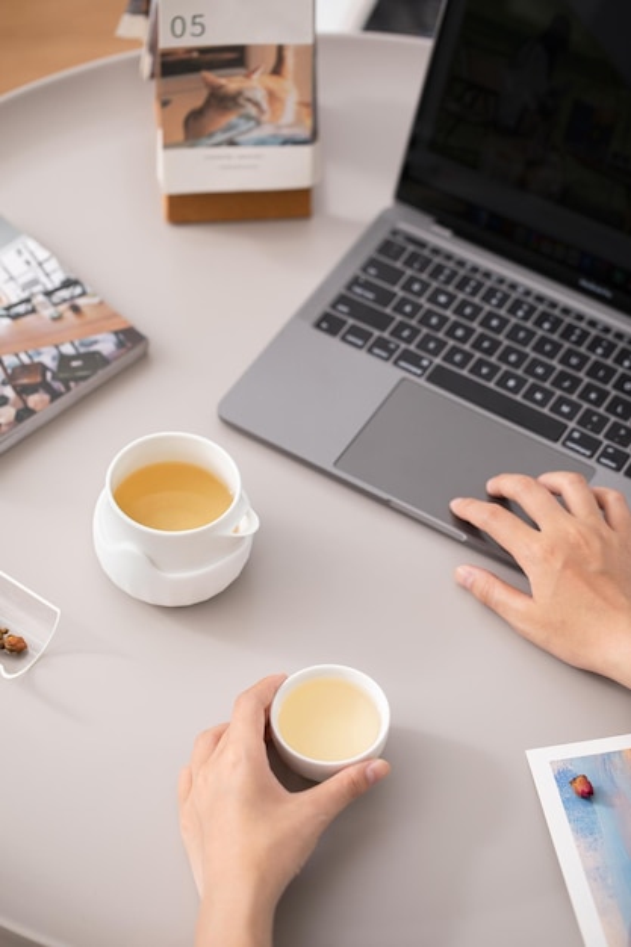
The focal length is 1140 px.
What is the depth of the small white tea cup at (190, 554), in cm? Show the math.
Opposite edges: (175, 432), (175, 607)
True size ~ 13.5 cm
Size in the image = 607 - 432 = 175 px
Depth = focal length * true size / size in the image = 1140 * 13.5 / 175 = 87.9 cm
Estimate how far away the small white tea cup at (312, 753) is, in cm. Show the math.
Opposite edges: (269, 723), (390, 723)
True size ~ 8.8 cm
Size in the image = 390 - 269 = 121 px
Depth = focal length * true size / size in the image = 1140 * 8.8 / 121 = 82.9 cm
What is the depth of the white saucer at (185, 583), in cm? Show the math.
Opposite edges: (92, 526), (243, 569)
True size ~ 12.2 cm
Size in the image = sqrt((243 - 92)**2 + (569 - 526)**2) = 157 px
Depth = focal length * true size / size in the image = 1140 * 12.2 / 157 = 88.6 cm
